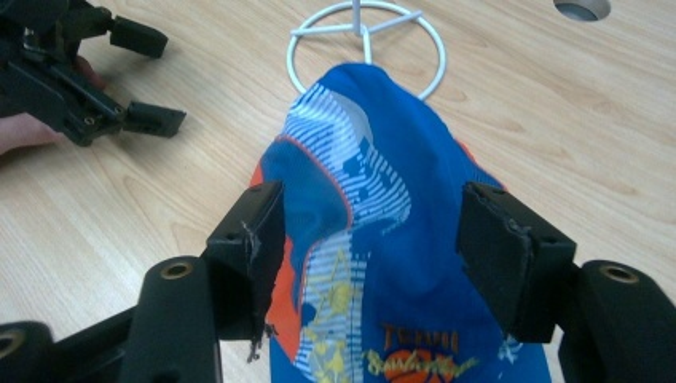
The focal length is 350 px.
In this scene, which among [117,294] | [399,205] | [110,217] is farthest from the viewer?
[110,217]

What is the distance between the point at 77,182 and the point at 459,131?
29.2 centimetres

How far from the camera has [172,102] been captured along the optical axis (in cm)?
29.0

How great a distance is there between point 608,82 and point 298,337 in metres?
0.312

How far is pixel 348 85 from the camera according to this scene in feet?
0.657

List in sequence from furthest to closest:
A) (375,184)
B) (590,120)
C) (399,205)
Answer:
(590,120) > (375,184) > (399,205)

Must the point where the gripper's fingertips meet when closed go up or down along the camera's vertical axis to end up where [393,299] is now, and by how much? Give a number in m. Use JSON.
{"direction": "down", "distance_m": 0.035}

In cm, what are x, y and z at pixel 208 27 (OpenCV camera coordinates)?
(-12.4, -15.6, 33.0)

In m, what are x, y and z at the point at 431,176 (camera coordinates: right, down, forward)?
(0.038, -0.006, 0.139)

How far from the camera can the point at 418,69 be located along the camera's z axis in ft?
0.970

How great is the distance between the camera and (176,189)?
0.253m

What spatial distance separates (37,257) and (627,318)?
308mm

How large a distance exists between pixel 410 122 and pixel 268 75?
0.190m

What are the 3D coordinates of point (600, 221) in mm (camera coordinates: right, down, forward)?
(177, 20, 232)

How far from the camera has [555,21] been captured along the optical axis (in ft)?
1.037

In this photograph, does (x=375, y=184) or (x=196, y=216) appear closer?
(x=375, y=184)

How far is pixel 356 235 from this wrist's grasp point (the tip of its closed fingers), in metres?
0.042

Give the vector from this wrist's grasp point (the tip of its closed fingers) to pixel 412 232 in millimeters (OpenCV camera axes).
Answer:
(22, 10, 30)

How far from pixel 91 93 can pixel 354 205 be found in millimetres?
183

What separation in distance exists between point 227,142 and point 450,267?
20.4cm

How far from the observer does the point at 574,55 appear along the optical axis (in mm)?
298

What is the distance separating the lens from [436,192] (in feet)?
0.441

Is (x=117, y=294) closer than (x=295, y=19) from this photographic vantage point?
Yes

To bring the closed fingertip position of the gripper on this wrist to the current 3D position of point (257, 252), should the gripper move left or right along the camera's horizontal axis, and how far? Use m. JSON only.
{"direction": "left", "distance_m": 0.027}

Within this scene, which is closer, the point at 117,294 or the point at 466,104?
the point at 117,294

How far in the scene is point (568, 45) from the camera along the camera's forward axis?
0.302m

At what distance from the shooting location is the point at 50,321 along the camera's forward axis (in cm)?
21.5
